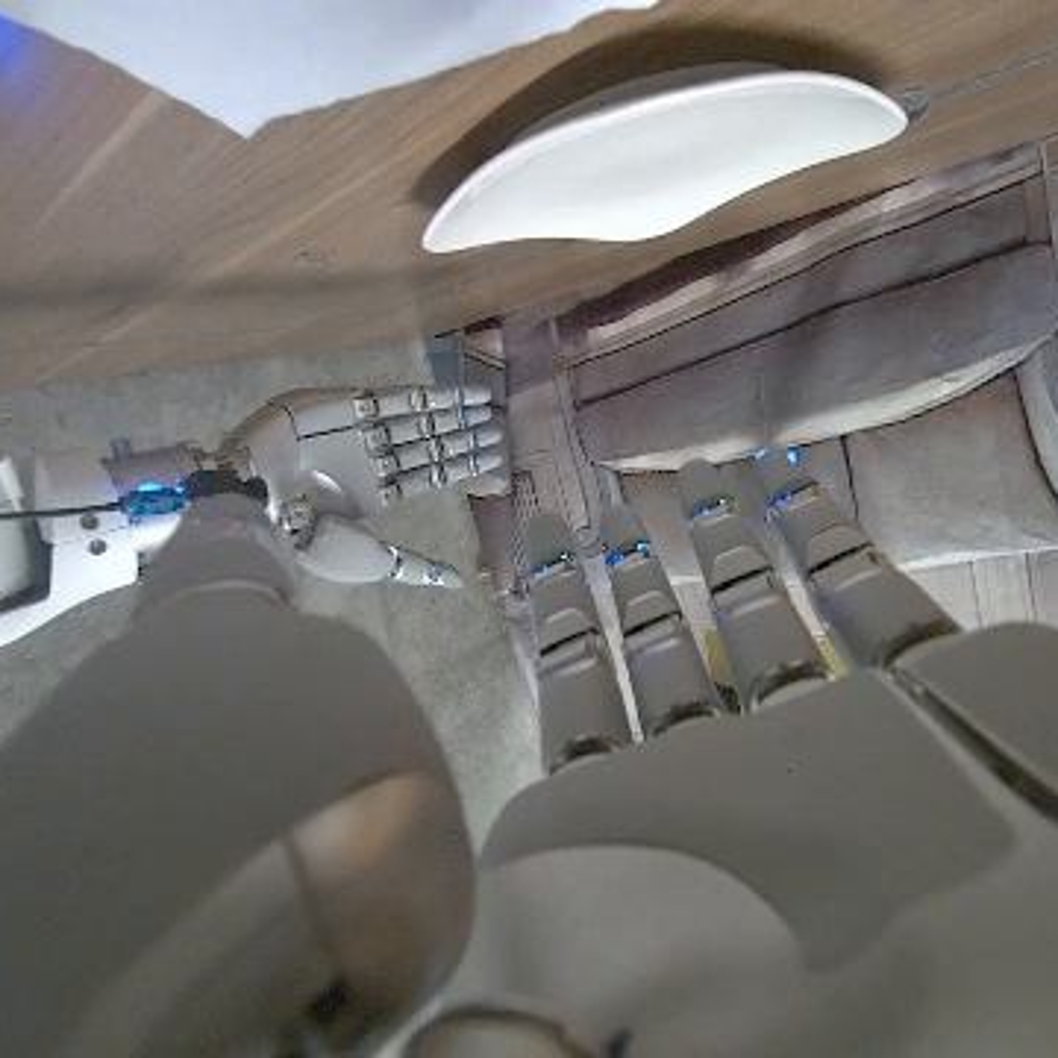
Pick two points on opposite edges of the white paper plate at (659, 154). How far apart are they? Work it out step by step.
True size: about 20.8 cm
Edge pixels: (421, 242), (876, 90)
Size in pixels = sqrt((876 - 421)^2 + (242 - 90)^2) = 480 px
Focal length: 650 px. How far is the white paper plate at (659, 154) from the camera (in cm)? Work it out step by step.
Distance = focal length * true size / size in pixels = 650 * 20.8 / 480 = 28.2 cm
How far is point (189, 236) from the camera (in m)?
0.291
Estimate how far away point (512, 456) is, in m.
1.010
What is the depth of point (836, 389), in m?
0.696
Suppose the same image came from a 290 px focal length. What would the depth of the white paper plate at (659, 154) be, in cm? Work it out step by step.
Distance = focal length * true size / size in pixels = 290 * 20.8 / 480 = 12.6 cm
